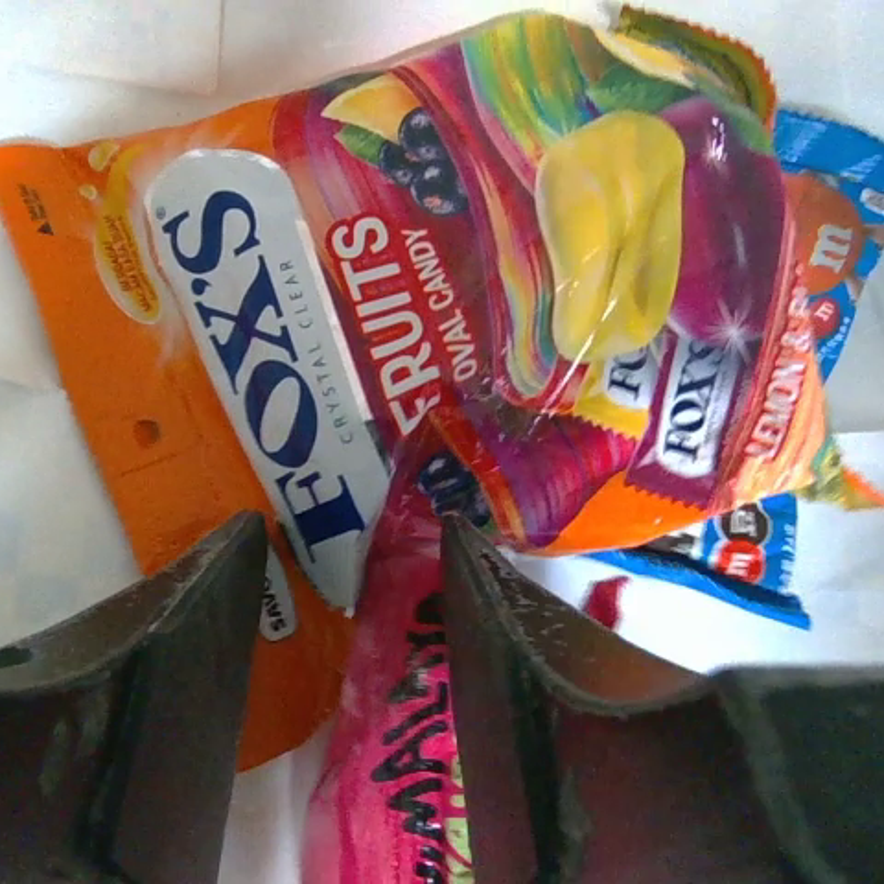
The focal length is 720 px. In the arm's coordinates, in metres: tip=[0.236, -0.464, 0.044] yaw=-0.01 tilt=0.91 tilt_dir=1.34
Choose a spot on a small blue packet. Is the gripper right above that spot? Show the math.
Small blue packet: pixel (713, 558)
Going straight down, the gripper lands at: (387, 537)
Error right in the picture ≈ 0.091 m
Error up in the picture ≈ -0.010 m
Picture right, in the arm's axes = (cos(yaw), sin(yaw)) = (cos(-0.01), sin(-0.01)) = (1.000, -0.010)
Picture up, in the arm's axes = (-sin(yaw), cos(yaw)) = (0.010, 1.000)
Move = error right * picture right + error up * picture up = 0.091 * (1.000, -0.010) + (-0.010) * (0.010, 1.000) = (0.091, -0.011) m
Goal = tip + move = (0.236, -0.464) + (0.091, -0.011) = (0.327, -0.475) m
Distance to move = sqrt(0.091^2 + (-0.011)^2) = 0.092 m
Lined up (within 0.02 m)? 0.092 >= 0.02, so no
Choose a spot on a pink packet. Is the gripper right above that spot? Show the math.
Pink packet: pixel (393, 792)
Going straight down, the gripper lands at: (387, 537)
Error right in the picture ≈ -0.001 m
Error up in the picture ≈ -0.050 m
Picture right, in the arm's axes = (cos(yaw), sin(yaw)) = (cos(-0.01), sin(-0.01)) = (1.000, -0.010)
Picture up, in the arm's axes = (-sin(yaw), cos(yaw)) = (0.010, 1.000)
Move = error right * picture right + error up * picture up = -0.001 * (1.000, -0.010) + (-0.050) * (0.010, 1.000) = (-0.002, -0.050) m
Goal = tip + move = (0.236, -0.464) + (-0.002, -0.050) = (0.234, -0.514) m
Distance to move = sqrt((-0.002)^2 + (-0.050)^2) = 0.050 m
Lined up (within 0.02 m)? 0.050 >= 0.02, so no
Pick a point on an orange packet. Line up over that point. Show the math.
Orange packet: pixel (161, 314)
Going straight down, the gripper lands at: (387, 537)
Error right in the picture ≈ -0.046 m
Error up in the picture ≈ 0.048 m
Picture right, in the arm's axes = (cos(yaw), sin(yaw)) = (cos(-0.01), sin(-0.01)) = (1.000, -0.010)
Picture up, in the arm's axes = (-sin(yaw), cos(yaw)) = (0.010, 1.000)
Move = error right * picture right + error up * picture up = -0.046 * (1.000, -0.010) + 0.048 * (0.010, 1.000) = (-0.046, 0.048) m
Goal = tip + move = (0.236, -0.464) + (-0.046, 0.048) = (0.190, -0.416) m
Distance to move = sqrt((-0.046)^2 + 0.048^2) = 0.066 m
Lined up to begin with (within 0.02 m)? 0.066 >= 0.02, so no
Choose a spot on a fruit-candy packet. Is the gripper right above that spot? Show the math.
Fruit-candy packet: pixel (588, 240)
Going straight down, the gripper lands at: (387, 537)
Error right in the picture ≈ 0.035 m
Error up in the picture ≈ 0.058 m
Picture right, in the arm's axes = (cos(yaw), sin(yaw)) = (cos(-0.01), sin(-0.01)) = (1.000, -0.010)
Picture up, in the arm's axes = (-sin(yaw), cos(yaw)) = (0.010, 1.000)
Move = error right * picture right + error up * picture up = 0.035 * (1.000, -0.010) + 0.058 * (0.010, 1.000) = (0.036, 0.058) m
Goal = tip + move = (0.236, -0.464) + (0.036, 0.058) = (0.272, -0.406) m
Distance to move = sqrt(0.036^2 + 0.058^2) = 0.068 m
Lined up (within 0.02 m)? 0.068 >= 0.02, so no
